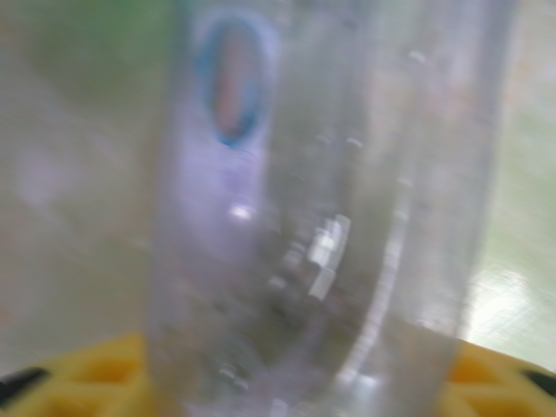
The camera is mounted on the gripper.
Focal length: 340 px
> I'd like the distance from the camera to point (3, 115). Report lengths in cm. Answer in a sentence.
The picture puts point (3, 115) at a depth of 9.2 cm.
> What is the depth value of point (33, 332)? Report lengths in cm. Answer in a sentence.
Looking through the camera, point (33, 332) is about 9.5 cm away.
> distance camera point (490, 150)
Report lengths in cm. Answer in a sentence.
Point (490, 150) appears at a camera distance of 9.5 cm.
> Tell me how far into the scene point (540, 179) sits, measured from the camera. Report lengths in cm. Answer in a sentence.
The camera is separated from point (540, 179) by 9.4 cm.
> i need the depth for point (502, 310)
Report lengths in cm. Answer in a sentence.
The distance from the camera to point (502, 310) is 9.6 cm.
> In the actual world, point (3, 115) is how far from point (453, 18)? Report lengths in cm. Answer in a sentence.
The estimated distance from point (453, 18) to point (3, 115) is 12.6 cm.
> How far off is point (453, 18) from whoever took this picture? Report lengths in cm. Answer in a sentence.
Point (453, 18) sits 9.3 cm from the camera.
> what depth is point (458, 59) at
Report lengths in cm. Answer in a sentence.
Point (458, 59) lies at roughly 9.3 cm from the camera.
